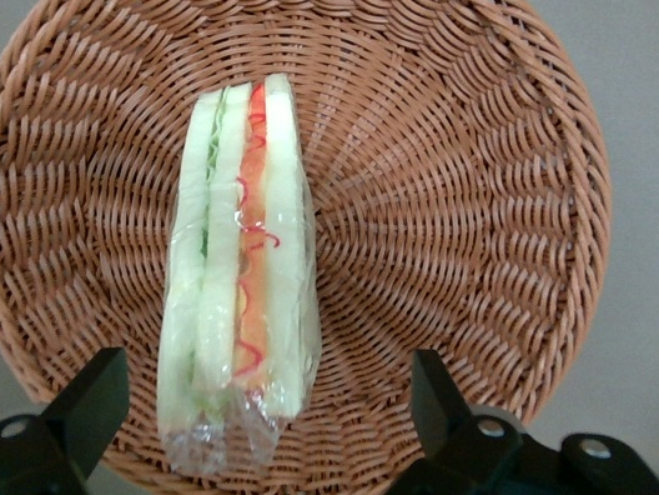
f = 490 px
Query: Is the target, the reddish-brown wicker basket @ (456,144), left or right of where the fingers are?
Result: Right.
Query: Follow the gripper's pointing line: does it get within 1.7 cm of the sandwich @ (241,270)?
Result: Nope.
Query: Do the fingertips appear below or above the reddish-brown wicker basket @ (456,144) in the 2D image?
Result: Below.
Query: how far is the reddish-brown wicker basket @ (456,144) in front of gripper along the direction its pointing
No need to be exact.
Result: Around 10 cm.
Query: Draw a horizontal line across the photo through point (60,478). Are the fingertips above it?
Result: Yep.
